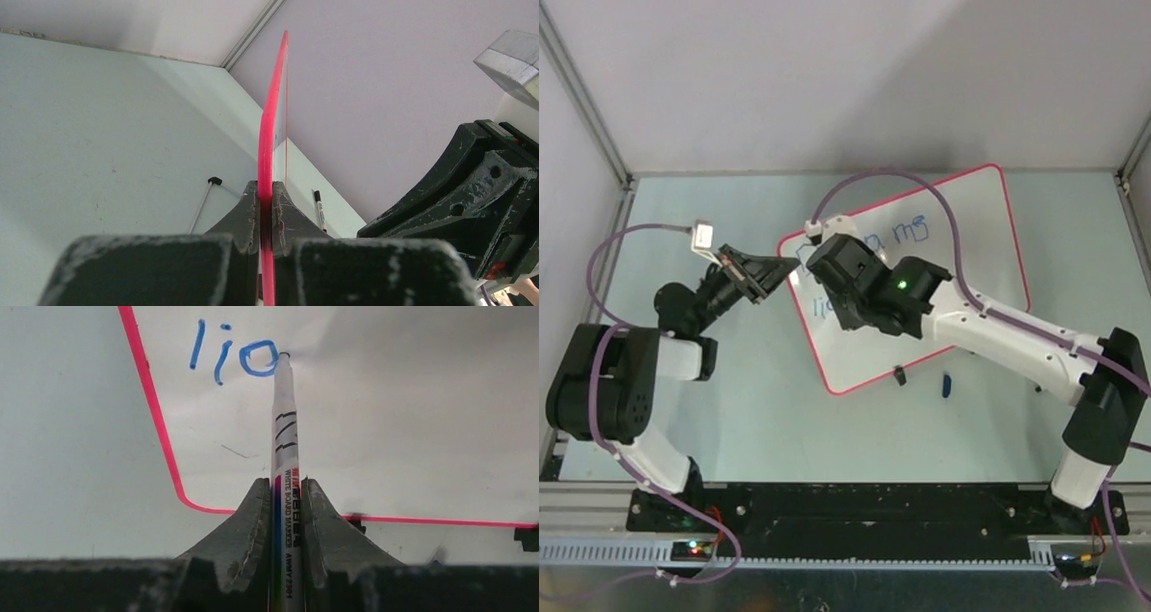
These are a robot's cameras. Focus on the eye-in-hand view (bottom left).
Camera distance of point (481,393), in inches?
7.9 in.
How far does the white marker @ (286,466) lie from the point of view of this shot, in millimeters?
131 mm.
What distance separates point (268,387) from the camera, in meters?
0.204 m.
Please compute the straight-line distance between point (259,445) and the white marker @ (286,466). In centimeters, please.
11.8 cm.
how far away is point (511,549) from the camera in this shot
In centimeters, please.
35.1 cm.
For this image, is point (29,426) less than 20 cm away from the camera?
No.
